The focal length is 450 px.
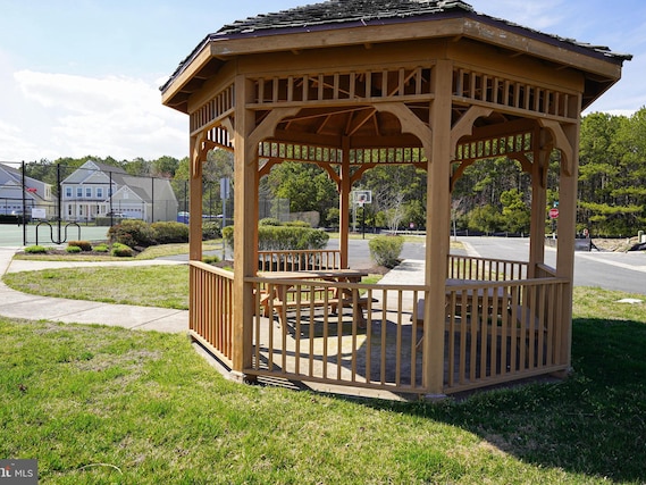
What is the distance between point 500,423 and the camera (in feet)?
12.2

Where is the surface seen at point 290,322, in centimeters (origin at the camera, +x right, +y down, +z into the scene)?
(-53, 128, 730)

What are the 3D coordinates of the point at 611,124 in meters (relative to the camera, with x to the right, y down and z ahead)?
(28.67, -11.74, 45.26)

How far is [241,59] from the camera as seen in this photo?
4.43 metres

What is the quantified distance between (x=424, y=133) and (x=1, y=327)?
6183 mm

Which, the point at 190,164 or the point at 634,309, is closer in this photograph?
the point at 190,164

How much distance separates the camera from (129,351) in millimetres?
5454

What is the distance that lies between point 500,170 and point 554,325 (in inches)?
1990

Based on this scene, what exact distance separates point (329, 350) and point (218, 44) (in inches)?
143

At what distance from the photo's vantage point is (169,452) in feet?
10.3

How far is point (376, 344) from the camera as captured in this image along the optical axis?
595 centimetres

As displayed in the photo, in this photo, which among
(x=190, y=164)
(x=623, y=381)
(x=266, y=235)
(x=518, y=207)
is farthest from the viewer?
(x=518, y=207)

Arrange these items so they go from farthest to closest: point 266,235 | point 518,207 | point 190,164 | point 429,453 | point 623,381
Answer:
point 518,207 → point 266,235 → point 190,164 → point 623,381 → point 429,453

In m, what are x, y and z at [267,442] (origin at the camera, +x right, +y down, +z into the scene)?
(-0.41, 1.45, 3.31)

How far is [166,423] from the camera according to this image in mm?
3547

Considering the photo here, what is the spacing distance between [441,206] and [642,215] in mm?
46539

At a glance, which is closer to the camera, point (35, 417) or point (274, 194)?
point (35, 417)

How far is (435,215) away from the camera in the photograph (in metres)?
4.02

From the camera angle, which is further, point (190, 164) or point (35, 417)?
point (190, 164)

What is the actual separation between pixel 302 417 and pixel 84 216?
49983mm

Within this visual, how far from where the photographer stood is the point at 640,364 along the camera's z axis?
5267 mm

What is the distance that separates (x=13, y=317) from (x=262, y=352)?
4296 mm

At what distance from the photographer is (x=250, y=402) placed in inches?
159
